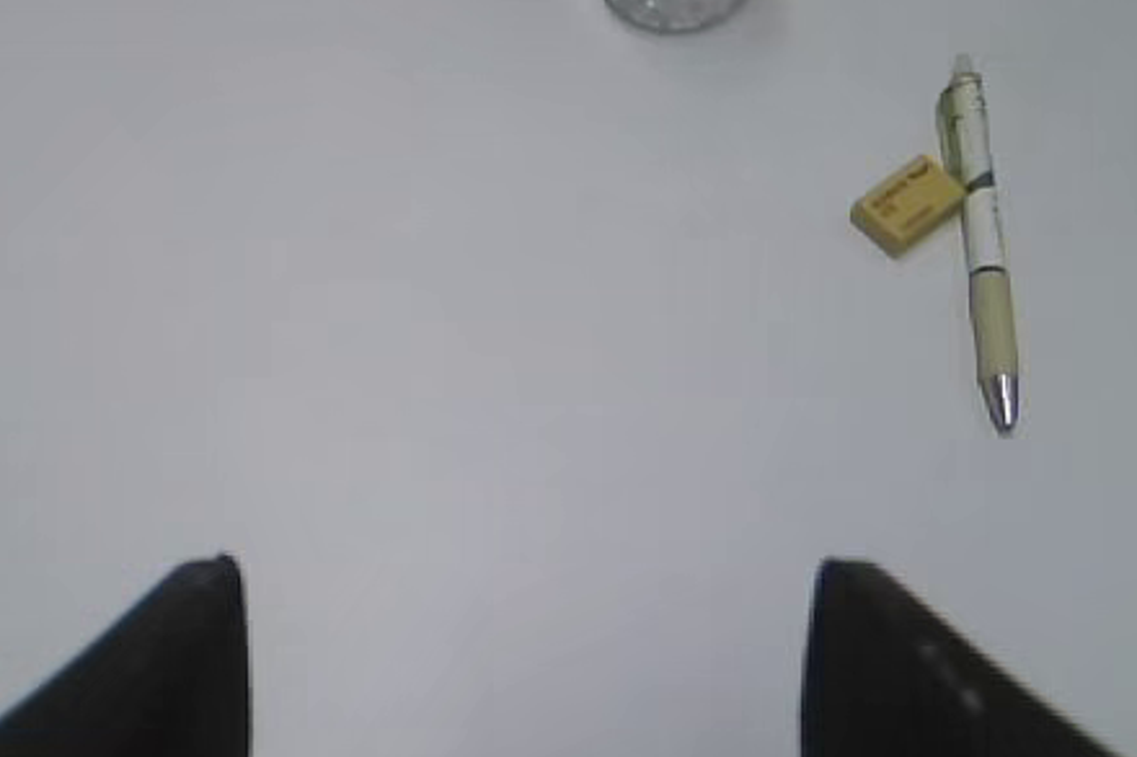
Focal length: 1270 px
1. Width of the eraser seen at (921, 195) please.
2.2 cm
